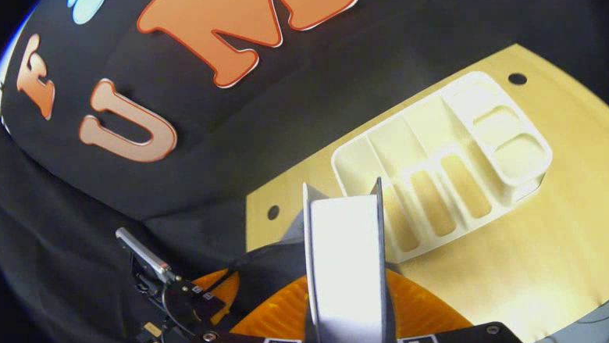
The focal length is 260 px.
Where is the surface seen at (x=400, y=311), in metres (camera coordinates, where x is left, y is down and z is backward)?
(-0.039, 0.069, -0.086)

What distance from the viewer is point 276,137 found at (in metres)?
0.71

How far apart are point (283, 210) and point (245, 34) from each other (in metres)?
0.58

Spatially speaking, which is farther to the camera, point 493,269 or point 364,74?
point 364,74

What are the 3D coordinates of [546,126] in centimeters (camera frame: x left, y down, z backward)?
(-53.6, -12.0, -35.5)

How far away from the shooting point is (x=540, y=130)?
36.4cm

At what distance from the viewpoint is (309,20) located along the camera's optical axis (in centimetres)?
40.6

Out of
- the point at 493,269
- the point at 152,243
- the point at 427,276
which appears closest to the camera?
the point at 493,269

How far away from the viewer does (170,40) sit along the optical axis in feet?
1.24

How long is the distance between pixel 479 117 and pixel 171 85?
0.62 m

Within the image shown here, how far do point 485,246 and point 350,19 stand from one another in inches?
22.65

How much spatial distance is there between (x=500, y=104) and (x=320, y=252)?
16.47 inches

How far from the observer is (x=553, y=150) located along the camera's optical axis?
0.33m

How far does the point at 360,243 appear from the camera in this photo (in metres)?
0.11

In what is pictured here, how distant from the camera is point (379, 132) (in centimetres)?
44.7

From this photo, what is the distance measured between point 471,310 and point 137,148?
92.7cm

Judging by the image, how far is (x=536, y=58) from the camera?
0.41 metres

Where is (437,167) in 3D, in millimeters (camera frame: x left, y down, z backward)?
(-301, -10, -512)

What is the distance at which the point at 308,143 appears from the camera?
0.76 meters

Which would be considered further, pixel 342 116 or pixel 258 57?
pixel 342 116

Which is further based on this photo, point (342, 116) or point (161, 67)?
point (342, 116)

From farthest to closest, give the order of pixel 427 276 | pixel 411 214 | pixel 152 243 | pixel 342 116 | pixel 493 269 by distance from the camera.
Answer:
pixel 152 243, pixel 342 116, pixel 411 214, pixel 427 276, pixel 493 269

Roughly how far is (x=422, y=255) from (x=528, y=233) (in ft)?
0.75
